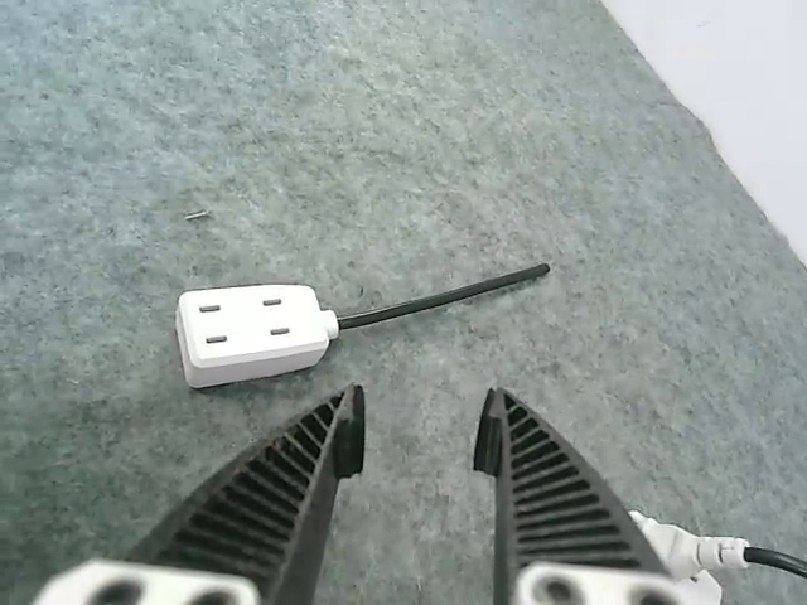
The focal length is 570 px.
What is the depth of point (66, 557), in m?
0.163
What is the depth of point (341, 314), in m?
0.239
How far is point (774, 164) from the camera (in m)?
0.424
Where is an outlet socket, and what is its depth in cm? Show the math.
Position in the image: (247, 333)
Edges: (179, 342), (336, 316)
Span in pixels = √((336 − 179)² + (342 − 316)²) = 159 px
True span ≈ 5.8 cm
Distance from the camera = focal length × true span ÷ span in pixels = 570 × 5.8 ÷ 159 = 20.8 cm
